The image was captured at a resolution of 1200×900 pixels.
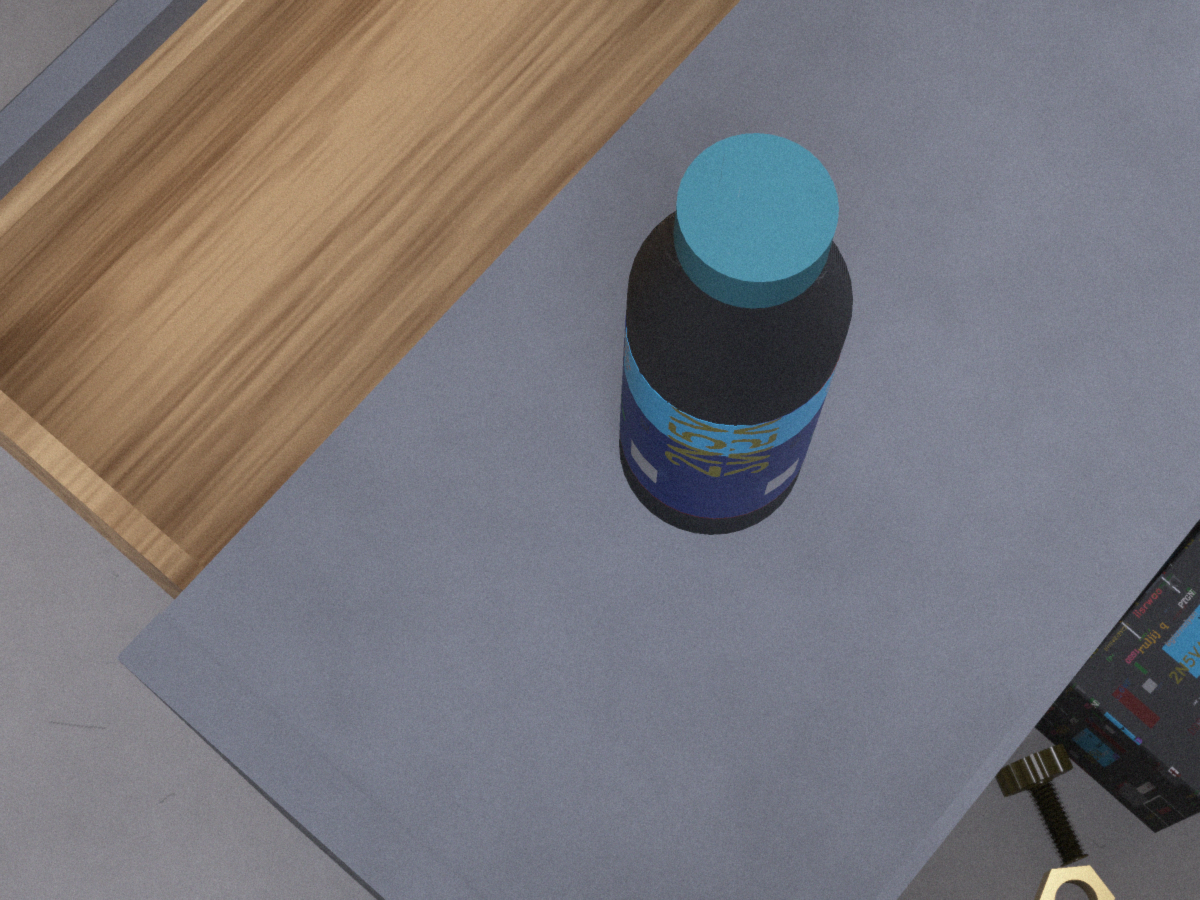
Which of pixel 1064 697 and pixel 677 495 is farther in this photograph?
pixel 1064 697

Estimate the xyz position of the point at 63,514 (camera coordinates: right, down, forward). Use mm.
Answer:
(-218, 26, 831)

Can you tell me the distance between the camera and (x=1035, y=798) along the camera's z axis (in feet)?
2.570

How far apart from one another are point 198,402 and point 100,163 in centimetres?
7.9

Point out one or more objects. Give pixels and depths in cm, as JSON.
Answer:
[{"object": "bolt", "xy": [1039, 784], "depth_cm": 78.1}]

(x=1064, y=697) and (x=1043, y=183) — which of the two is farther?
(x=1064, y=697)

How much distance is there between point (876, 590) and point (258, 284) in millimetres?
231

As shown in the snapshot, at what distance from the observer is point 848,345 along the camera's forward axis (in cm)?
52.4

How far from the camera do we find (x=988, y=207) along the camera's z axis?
536 mm

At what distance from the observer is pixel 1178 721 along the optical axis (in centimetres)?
73.3

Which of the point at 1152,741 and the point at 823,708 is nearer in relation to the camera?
the point at 823,708

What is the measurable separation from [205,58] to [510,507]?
0.583 feet

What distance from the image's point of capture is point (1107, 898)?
2.541 ft

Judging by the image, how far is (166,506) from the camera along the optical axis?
1.998ft

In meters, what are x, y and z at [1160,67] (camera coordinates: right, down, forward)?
(0.150, -0.103, 0.549)

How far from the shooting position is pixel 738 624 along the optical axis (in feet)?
1.646

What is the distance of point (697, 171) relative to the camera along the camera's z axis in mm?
379

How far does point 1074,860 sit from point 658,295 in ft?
1.462
